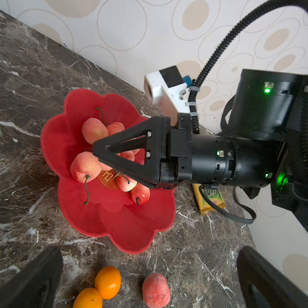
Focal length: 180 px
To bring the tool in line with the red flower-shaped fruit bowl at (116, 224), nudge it left.
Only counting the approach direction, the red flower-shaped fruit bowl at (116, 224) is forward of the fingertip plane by 0.137 m.
